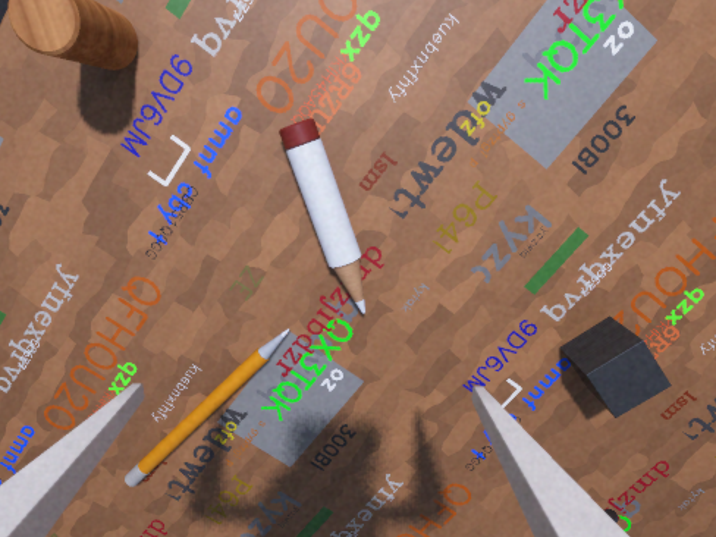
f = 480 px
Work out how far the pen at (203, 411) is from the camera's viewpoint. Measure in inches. Roughly 11.1 in.
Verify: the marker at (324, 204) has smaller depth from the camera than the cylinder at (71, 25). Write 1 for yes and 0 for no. 0
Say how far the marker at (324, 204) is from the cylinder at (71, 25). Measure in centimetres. Roughly 12.6 cm.
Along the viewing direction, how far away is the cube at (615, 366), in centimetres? Roughly 25.4 cm.
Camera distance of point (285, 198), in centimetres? Roughly 25.7 cm.
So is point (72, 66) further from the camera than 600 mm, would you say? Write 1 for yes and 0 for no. 0
